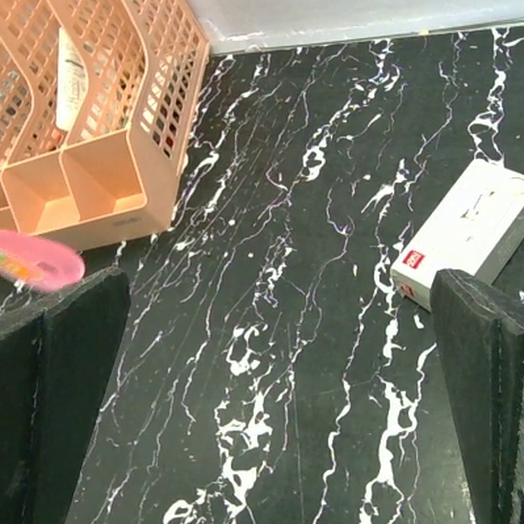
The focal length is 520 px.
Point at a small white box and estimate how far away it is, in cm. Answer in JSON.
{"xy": [491, 208], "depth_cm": 36.1}
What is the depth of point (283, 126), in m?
0.55
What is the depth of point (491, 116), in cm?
45.5
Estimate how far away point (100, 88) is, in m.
0.60
